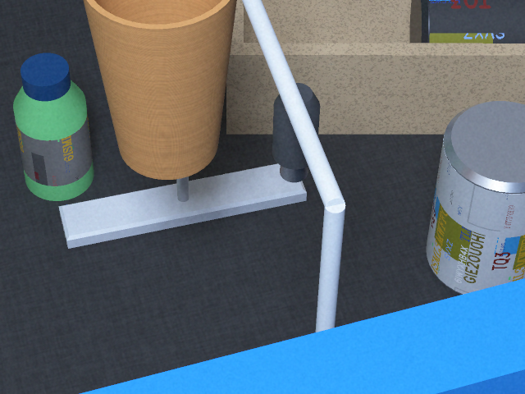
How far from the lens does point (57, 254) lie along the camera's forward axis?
2.996ft

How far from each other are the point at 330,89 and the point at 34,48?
0.232 m

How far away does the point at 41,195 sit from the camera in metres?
0.942

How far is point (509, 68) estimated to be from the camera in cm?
94.1

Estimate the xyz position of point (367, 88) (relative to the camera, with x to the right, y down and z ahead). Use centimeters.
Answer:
(7.1, -7.3, 95.3)

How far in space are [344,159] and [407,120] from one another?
5.1 cm

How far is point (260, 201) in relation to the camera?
93.1 centimetres

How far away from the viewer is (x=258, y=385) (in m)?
0.267

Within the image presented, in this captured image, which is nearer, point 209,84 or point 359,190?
point 209,84

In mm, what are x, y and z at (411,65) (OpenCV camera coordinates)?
(98, -87, 938)

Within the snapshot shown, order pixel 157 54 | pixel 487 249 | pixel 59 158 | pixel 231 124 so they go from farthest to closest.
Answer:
pixel 231 124, pixel 59 158, pixel 487 249, pixel 157 54

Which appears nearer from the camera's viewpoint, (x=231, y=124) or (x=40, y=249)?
(x=40, y=249)

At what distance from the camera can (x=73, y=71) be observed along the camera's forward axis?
1023 mm

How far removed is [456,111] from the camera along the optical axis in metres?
0.971

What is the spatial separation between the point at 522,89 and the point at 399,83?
84 millimetres

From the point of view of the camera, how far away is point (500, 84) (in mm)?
952

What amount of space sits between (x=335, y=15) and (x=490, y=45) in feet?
0.530
